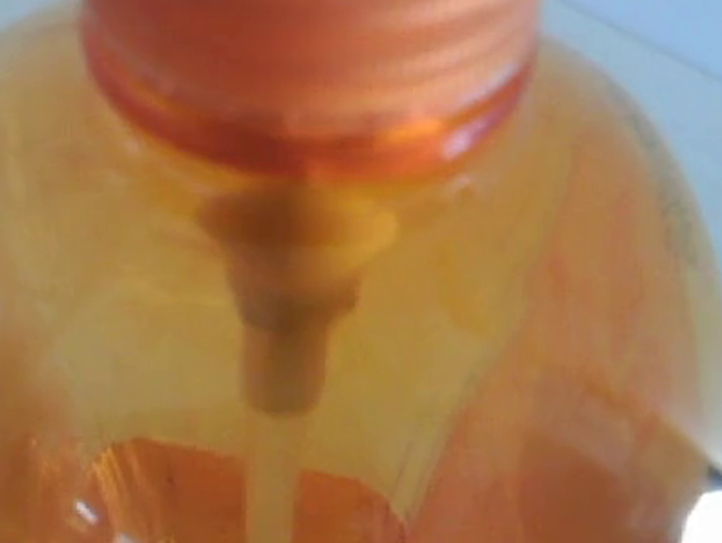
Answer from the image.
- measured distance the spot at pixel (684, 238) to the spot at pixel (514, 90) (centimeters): 11
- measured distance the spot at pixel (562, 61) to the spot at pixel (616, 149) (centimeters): 6
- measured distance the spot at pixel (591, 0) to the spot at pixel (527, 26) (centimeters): 5
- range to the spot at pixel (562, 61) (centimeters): 51
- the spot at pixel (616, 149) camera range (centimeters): 49
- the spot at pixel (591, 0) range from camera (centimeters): 52
